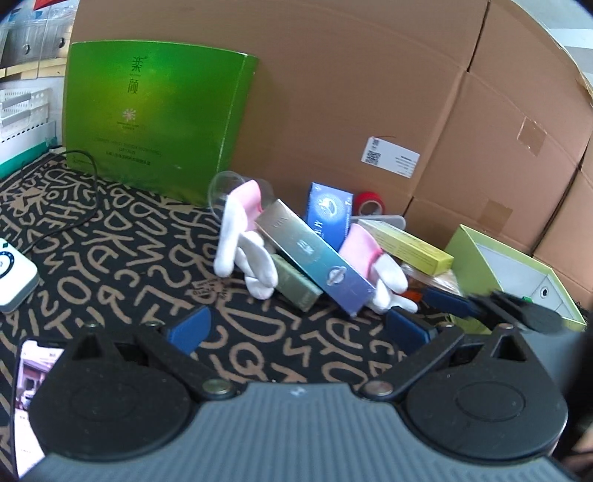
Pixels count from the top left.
**Question:** What is the distance between the camera and the point at (433, 427)? Reply in plain English.
**Answer:** It's roughly 0.043 metres from the lens.

**Question:** What's the depth of the point at (83, 163) in this frame? Reply in plain English.
**Answer:** 0.318 metres from the camera.

**Question:** What distance is the point at (308, 281) from the camera at? Reply in plain English.
**Answer:** Maybe 0.267 metres.

**Question:** What's the distance to the point at (113, 104) from the camera position? Reply in plain English.
**Answer:** Its depth is about 0.271 metres.

**Question:** Which one is less deep in the scene, the point at (341, 66) or the point at (251, 237)? Reply in plain English.
**Answer:** The point at (251, 237), I think.

